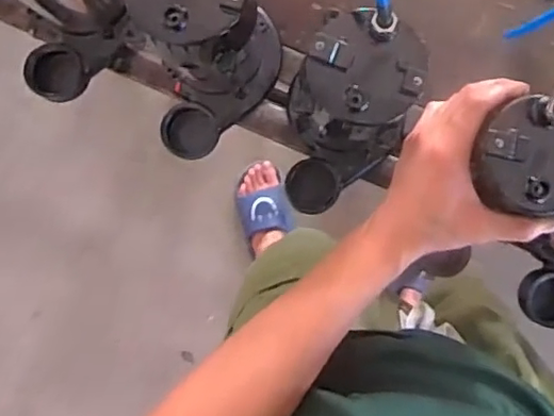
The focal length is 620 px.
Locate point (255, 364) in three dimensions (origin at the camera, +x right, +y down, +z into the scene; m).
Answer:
(-0.012, 0.102, 0.443)

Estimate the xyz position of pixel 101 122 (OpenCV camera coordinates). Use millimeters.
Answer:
(-410, -210, 1519)

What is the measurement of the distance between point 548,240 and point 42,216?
1.220m

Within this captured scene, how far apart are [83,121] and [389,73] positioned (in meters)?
1.225

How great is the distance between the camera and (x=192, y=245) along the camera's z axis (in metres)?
1.577

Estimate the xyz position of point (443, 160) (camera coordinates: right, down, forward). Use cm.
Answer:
(12.2, -3.5, 44.2)

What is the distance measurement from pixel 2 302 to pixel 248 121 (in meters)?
1.084

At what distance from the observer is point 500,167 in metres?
0.424

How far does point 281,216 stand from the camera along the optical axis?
139.8cm

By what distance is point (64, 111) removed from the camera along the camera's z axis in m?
1.520

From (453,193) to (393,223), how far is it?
0.180 ft

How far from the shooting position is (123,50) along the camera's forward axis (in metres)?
0.656

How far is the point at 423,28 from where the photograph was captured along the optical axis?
643mm

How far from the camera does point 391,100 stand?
0.429 metres

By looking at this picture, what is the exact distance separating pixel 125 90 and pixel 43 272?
453mm

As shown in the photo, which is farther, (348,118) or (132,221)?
(132,221)

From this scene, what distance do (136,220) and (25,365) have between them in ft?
1.292

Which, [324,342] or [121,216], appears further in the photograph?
[121,216]

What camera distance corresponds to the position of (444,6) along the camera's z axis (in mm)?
641

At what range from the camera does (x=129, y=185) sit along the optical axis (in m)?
1.530
